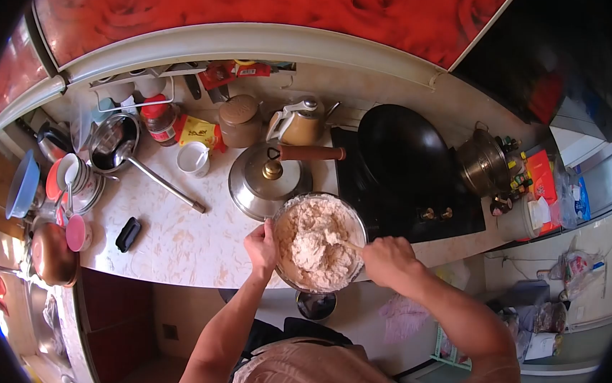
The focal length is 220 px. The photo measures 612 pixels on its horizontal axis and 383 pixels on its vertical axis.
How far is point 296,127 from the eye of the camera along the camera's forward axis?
1.938 ft

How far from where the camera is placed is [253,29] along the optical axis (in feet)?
0.471

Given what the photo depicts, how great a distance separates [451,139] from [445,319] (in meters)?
0.749

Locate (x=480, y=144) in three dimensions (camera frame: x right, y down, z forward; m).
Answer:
(0.583, -0.159, 0.557)

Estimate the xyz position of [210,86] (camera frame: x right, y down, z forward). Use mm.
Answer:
(-185, -204, 365)

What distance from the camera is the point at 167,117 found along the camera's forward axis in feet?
1.695

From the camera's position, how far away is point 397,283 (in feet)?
0.965

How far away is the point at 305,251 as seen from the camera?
1.518 ft

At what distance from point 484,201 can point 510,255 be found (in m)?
0.569

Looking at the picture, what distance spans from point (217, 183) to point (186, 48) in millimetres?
464

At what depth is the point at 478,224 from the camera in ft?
2.462

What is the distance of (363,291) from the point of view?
1.145 metres

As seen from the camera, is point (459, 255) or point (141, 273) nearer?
point (141, 273)

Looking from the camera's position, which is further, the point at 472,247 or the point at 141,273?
the point at 472,247

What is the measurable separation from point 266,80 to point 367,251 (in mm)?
541

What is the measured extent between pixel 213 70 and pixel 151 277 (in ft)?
1.834

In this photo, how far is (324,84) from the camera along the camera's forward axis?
59.7cm

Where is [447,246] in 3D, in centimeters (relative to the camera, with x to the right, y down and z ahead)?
(48.3, 19.0, 62.8)

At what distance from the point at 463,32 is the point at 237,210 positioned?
589 millimetres

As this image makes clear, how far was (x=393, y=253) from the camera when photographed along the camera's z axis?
0.322 meters
